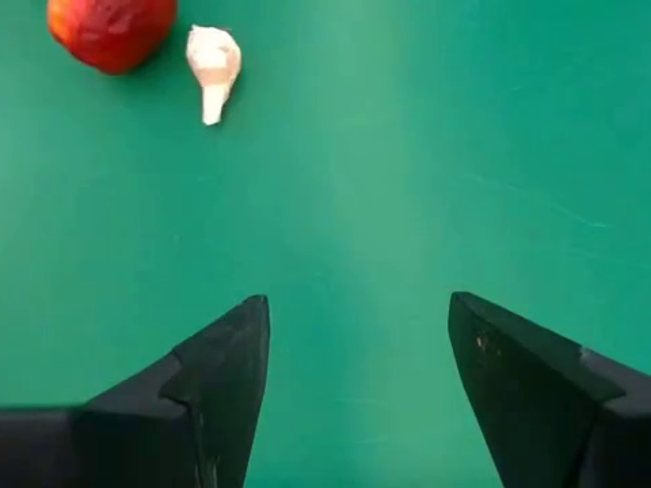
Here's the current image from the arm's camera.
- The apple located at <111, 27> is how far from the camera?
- About 11.4 inches.
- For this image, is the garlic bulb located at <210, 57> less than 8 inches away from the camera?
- No
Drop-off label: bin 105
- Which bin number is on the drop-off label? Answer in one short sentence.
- The drop-off label says bin 105.
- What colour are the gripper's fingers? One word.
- Black
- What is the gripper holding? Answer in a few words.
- Nothing, it's empty.
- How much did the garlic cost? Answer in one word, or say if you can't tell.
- Unknown
